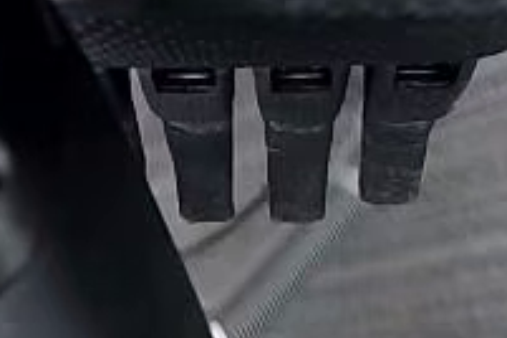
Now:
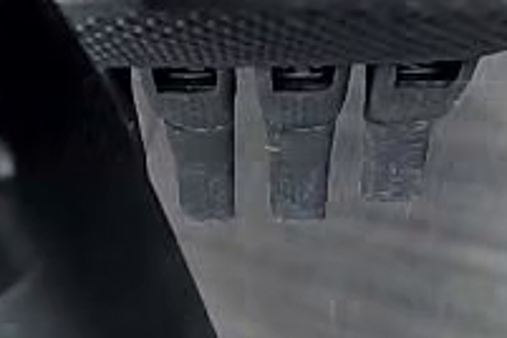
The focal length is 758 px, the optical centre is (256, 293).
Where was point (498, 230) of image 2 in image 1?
out of view
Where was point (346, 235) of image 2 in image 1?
out of view
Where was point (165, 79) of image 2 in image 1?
on the gripper
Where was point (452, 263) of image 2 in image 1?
out of view
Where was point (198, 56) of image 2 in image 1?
on the gripper
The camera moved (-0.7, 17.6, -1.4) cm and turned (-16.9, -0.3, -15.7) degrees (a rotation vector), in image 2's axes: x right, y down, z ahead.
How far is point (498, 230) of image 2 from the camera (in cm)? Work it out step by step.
Match in image 1: out of view, so can't triangulate
Depth ≈ 66.7 cm
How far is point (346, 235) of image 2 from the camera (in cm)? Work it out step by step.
Match in image 1: out of view, so can't triangulate
Depth ≈ 78.2 cm
